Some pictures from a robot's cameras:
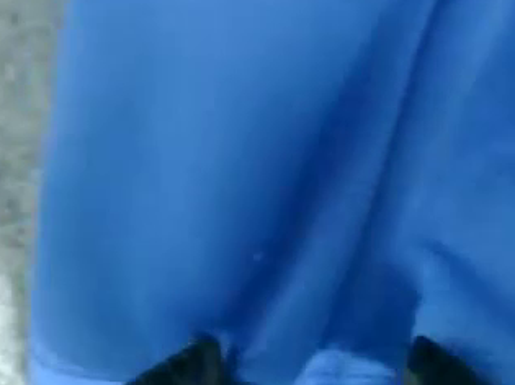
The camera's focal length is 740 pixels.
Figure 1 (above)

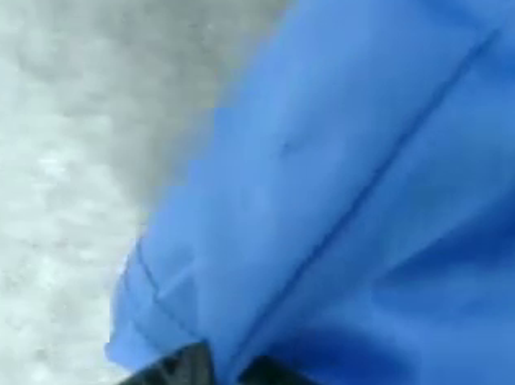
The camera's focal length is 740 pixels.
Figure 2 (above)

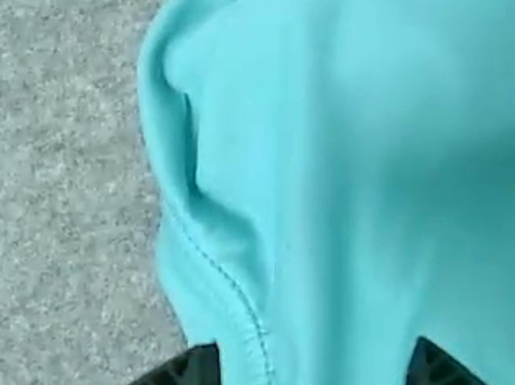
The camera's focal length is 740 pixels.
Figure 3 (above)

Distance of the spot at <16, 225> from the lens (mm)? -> Approximately 199 millimeters
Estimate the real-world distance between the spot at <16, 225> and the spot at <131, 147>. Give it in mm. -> Approximately 39 millimeters
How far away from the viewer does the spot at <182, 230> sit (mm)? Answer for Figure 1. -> Approximately 134 millimeters
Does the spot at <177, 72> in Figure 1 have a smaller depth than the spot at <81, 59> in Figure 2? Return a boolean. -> True
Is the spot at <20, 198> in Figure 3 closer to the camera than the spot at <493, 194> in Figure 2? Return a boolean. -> False
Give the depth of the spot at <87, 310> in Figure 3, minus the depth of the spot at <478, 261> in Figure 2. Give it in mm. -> 58 millimeters
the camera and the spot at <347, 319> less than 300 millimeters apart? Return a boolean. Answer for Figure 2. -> True
